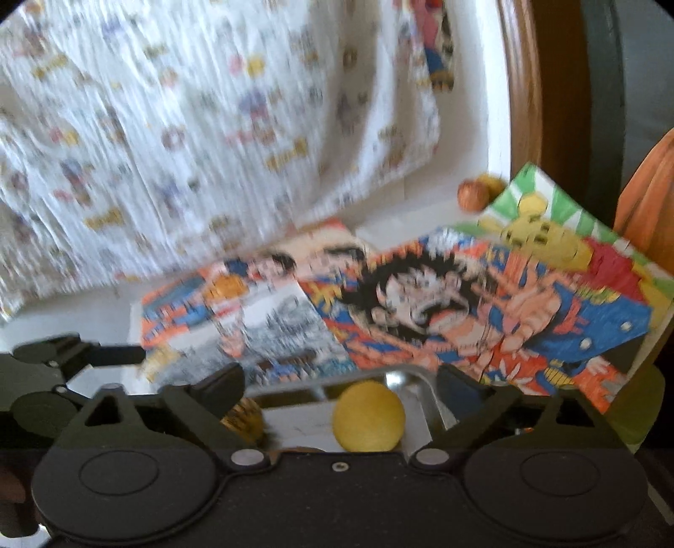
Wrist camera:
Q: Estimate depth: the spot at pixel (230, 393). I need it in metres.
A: That's 0.114 m.
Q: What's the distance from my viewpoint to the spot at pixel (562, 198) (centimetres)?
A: Estimated at 47.0 cm.
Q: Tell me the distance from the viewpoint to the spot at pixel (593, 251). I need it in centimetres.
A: 39.0 cm, roughly.
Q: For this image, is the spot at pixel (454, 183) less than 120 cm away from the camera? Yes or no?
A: Yes.
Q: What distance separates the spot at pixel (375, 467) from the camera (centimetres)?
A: Depth: 5.4 cm.
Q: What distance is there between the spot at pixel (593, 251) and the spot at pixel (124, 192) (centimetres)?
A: About 74.6 cm apart.
